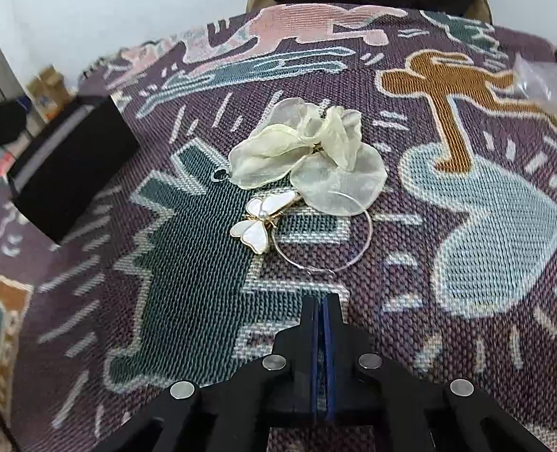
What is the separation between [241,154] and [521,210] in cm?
17.4

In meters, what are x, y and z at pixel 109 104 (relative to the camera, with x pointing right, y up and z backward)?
(-0.139, 0.096, -0.195)

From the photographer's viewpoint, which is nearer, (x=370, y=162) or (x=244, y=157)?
(x=370, y=162)

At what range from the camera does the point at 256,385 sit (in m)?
0.07

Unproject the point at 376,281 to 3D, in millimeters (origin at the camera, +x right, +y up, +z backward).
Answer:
(44, -26, -127)

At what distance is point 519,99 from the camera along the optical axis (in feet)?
0.58

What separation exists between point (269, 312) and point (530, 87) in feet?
0.86

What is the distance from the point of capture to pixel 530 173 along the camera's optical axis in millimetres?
136

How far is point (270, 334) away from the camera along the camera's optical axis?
0.410 feet

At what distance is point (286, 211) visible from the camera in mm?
161

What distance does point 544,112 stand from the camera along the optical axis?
163mm

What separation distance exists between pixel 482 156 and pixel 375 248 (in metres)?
0.10

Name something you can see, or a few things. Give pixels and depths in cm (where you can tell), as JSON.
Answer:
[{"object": "fabric flower", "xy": [307, 153], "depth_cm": 16.9}, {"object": "butterfly hoop", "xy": [312, 235]}]

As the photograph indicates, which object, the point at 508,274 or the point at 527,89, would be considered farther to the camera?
the point at 527,89

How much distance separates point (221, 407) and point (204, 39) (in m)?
0.46

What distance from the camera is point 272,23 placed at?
1.089 ft

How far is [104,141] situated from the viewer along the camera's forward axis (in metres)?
0.21

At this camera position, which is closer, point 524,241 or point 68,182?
point 524,241
